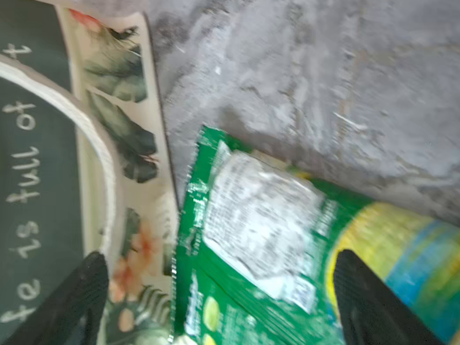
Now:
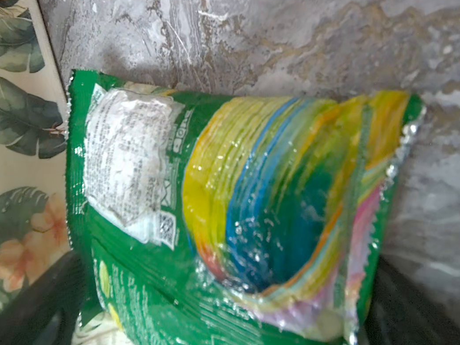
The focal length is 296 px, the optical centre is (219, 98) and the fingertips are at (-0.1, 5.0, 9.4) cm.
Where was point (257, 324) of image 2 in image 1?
out of view
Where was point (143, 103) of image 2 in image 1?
[282, 179]
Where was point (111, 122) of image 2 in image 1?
[245, 185]
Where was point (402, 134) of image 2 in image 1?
out of view
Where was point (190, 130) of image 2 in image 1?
[336, 220]
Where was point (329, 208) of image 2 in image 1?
out of view
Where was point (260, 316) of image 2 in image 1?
out of view
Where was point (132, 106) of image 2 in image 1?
[269, 177]
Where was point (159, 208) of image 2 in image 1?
[297, 275]
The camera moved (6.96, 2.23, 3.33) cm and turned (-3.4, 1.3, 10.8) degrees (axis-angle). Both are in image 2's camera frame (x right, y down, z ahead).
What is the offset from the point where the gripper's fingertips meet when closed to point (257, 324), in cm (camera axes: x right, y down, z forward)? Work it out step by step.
Same point in image 1: out of view, so can't triangulate
Depth ≈ 8.5 cm
Right of the camera ≈ 1.1 cm
Down from the camera ≈ 6.1 cm
From the fingertips = (right, down, depth) − fingertips = (1.1, 6.1, 8.5) − (-0.1, 5.0, 9.4) = (1.2, 1.1, -0.9) cm
Between the fingers? yes
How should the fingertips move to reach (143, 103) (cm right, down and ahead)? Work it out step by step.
Same point in image 1: (282, 179)
Lens distortion: small
Corrected for the turn = (282, 179) rotated by (3.4, -1.3, -10.8) degrees = (286, 148)
Parallax in x = 286 − 143 = 143 px
Pixels from centre = 286 − 219 = 67 px
Depth = (focal length × move right − pixels from centre × move ahead) ÷ parallax = (296 × 6.96 − 67 × 3.33) ÷ 143 = (2060.16 − 223.11) ÷ 143 = 1837.05 ÷ 143 = 12.8 cm
Right of the camera = (x − centre x) × depth ÷ focal length = (143 − 219) × 12.8 ÷ 296 = -3.3 cm
Down from the camera = (y − centre y) × depth ÷ focal length = (103 − 98) × 12.8 ÷ 296 = 0.2 cm
From the fingertips = (right, down, depth) − fingertips = (-3.3, 0.2, 12.8) − (-0.1, 5.0, 9.4) = (-3.2, -4.8, 3.4) cm
Between the fingers? no
